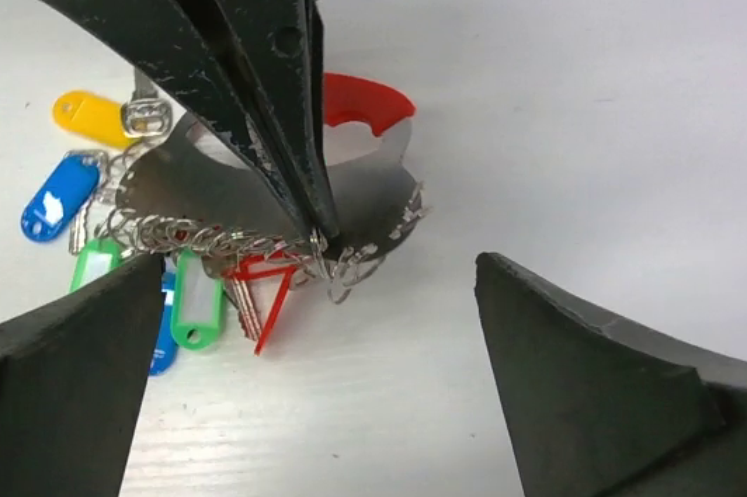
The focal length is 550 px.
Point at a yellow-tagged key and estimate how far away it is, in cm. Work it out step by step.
Position in the image: (91, 115)
Endpoints: (88, 137), (103, 97)
Size in pixels = √((103 − 88)² + (137 − 97)²) = 43 px
Actual size ≈ 2.2 cm
Depth = focal length × actual size ÷ size in pixels = 550 × 2.2 ÷ 43 = 28.1 cm
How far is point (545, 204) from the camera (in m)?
0.26
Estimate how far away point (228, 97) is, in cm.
14.5
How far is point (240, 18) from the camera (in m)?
0.12
